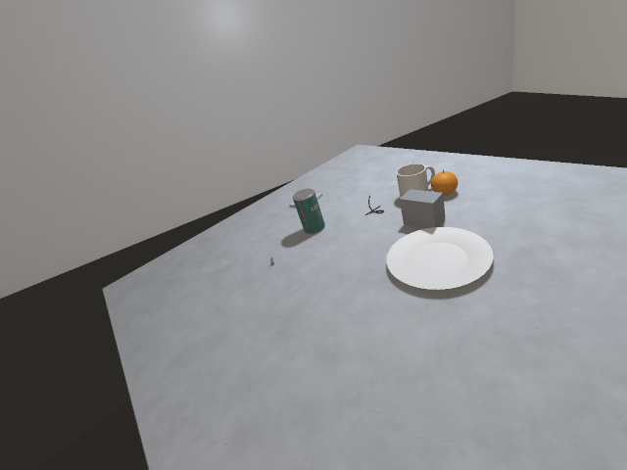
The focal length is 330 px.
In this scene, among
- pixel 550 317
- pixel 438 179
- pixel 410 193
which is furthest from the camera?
pixel 438 179

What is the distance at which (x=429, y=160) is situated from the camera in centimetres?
117.0

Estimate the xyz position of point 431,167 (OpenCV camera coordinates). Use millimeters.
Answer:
(346, -197, 959)

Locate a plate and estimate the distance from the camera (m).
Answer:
[439,258], 0.724 m

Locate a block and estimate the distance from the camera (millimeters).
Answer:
(422, 209), 805 millimeters

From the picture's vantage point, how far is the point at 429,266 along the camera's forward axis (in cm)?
70.9

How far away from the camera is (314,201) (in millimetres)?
925

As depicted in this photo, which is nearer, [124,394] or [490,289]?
[490,289]

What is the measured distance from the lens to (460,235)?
0.753 meters

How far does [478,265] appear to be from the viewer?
66.0 centimetres

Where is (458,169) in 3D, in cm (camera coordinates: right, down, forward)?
(46.3, -20.9, 104.9)

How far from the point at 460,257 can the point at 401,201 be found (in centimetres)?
21.0

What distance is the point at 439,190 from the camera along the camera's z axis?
3.002ft

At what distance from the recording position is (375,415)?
0.484m

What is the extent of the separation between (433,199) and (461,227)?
10.0 cm

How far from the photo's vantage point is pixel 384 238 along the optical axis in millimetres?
850

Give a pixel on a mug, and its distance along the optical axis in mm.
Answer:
(413,180), 915 mm

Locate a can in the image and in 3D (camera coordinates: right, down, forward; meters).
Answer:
(309, 211), at (-0.012, -0.068, 0.924)

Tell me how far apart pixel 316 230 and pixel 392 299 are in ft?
1.177

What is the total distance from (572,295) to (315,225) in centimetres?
60.0

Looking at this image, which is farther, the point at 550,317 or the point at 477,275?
the point at 477,275
